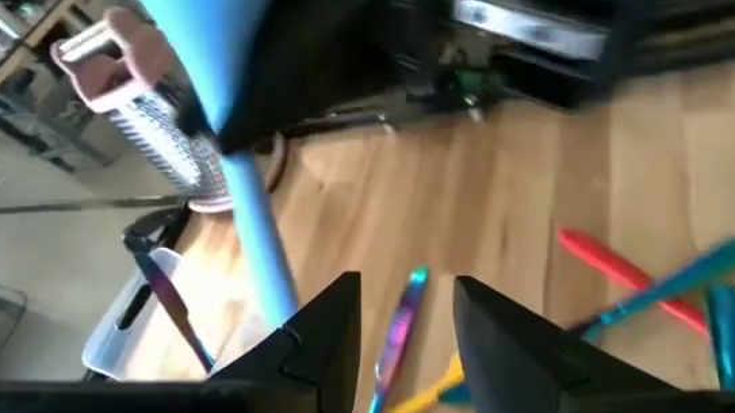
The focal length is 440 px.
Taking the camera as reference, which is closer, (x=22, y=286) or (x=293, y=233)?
(x=293, y=233)

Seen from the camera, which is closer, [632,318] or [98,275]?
[632,318]

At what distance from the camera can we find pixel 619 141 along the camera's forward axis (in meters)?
0.38

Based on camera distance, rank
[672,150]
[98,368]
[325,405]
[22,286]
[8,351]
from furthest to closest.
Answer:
[22,286] > [8,351] > [98,368] > [672,150] > [325,405]

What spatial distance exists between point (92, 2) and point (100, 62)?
3.28 meters

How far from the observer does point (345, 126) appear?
23.03 inches

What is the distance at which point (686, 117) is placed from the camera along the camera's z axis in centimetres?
36.1

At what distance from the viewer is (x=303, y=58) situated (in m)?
0.13

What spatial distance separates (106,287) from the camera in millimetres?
2362

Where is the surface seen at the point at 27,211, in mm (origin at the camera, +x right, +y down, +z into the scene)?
(-2777, 44, 3533)

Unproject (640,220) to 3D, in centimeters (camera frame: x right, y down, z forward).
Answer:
(20.8, 1.0, 33.1)

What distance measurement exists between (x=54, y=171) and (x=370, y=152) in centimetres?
411.2

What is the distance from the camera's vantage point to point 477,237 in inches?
15.46

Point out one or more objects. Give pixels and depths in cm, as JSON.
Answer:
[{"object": "red utensil", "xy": [620, 270], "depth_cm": 31.0}]

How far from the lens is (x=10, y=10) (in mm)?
2718

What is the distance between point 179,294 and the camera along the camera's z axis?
48.5 centimetres

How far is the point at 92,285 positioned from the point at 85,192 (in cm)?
101.6

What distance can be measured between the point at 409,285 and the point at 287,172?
272 mm
